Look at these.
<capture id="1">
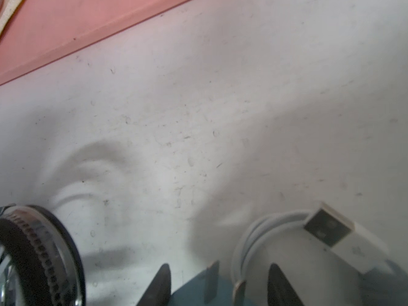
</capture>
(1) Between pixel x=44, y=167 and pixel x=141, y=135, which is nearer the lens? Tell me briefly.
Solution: Closer: pixel x=141, y=135
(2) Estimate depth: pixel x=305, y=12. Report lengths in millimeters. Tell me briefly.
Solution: The depth is 97mm.
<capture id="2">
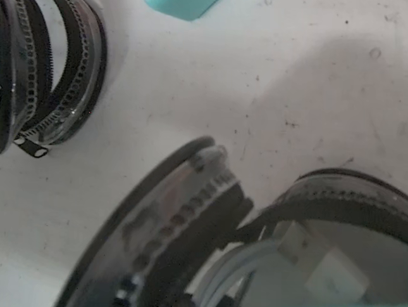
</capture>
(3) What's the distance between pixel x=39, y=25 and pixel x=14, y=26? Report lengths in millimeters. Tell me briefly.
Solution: roughly 10mm
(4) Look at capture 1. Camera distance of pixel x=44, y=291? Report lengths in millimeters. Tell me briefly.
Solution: 76mm, roughly.
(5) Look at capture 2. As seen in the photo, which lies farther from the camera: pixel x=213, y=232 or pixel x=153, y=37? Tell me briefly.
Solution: Pixel x=153, y=37, it's more distant.
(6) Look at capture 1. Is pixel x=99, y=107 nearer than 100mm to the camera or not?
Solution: No.
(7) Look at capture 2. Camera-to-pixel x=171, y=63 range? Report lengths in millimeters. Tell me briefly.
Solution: That's 190mm.
